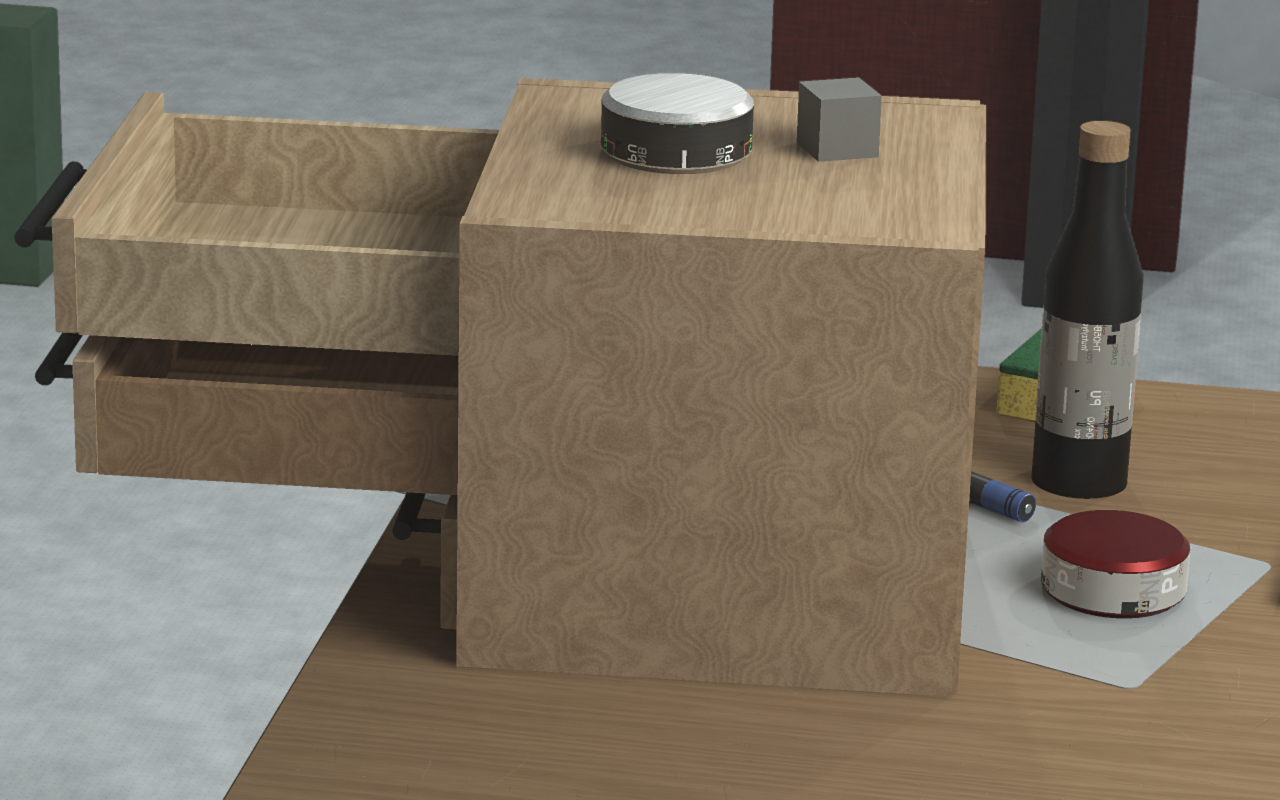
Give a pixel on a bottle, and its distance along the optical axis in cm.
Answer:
(1090, 331), 225.9 cm

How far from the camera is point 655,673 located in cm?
204.4

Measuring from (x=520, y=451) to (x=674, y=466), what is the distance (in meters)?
0.08

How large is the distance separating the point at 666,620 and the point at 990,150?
3.02 metres

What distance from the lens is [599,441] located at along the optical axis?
2.00 metres

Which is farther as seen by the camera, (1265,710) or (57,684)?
(57,684)

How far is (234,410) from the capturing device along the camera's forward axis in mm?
2031

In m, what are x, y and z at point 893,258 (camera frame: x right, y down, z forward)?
(0.133, -0.074, 1.944)

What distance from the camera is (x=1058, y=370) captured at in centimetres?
227.7

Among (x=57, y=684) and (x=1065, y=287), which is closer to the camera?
(x=1065, y=287)

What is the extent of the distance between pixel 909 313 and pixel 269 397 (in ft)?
1.17

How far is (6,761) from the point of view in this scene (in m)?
3.59

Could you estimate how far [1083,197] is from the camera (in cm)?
224.8

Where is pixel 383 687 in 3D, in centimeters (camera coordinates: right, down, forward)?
(-14.0, 15.7, 202.8)

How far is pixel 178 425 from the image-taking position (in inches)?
80.20

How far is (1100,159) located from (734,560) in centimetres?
39.1

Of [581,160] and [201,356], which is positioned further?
[201,356]

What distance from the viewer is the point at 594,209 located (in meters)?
1.99
